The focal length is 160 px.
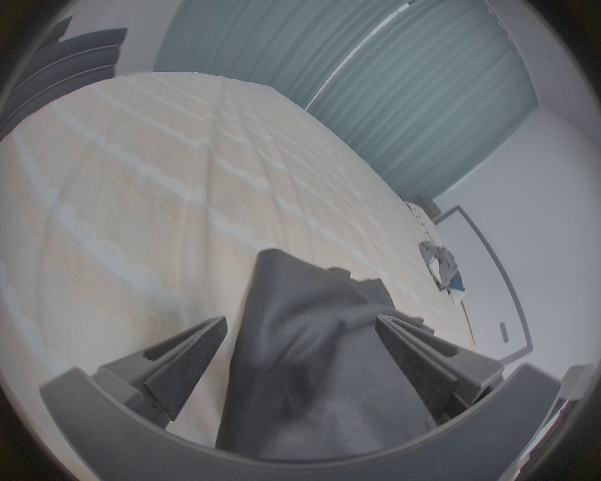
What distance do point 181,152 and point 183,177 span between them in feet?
0.133

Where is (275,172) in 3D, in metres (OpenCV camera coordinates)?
(-0.033, -0.097, 0.217)

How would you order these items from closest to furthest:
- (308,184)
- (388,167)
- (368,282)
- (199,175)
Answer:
(199,175)
(368,282)
(308,184)
(388,167)

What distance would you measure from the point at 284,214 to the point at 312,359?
0.140 metres

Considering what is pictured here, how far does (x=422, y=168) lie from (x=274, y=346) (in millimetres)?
1944

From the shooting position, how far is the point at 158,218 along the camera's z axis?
0.092 metres

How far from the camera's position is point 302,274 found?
0.125 meters

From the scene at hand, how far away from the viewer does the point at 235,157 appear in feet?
0.590

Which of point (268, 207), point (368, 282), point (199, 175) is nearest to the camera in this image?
point (199, 175)

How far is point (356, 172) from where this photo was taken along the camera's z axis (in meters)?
0.585

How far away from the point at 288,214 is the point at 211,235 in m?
0.093

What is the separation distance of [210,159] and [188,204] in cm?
7.1

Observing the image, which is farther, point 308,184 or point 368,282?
point 308,184

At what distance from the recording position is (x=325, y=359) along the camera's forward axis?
96 millimetres

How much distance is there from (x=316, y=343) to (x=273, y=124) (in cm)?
43.4

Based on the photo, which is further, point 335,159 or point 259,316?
point 335,159

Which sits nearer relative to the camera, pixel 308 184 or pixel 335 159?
pixel 308 184

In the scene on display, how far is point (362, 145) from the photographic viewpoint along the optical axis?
1.282 metres

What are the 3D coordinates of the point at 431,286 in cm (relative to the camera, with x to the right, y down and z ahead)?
(47.1, 16.2, 46.8)

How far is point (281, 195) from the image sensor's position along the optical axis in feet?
0.641

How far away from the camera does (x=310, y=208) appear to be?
221 mm

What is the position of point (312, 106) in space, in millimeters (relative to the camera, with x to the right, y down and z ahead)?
(112, -1108, 1094)

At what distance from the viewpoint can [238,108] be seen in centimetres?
28.2
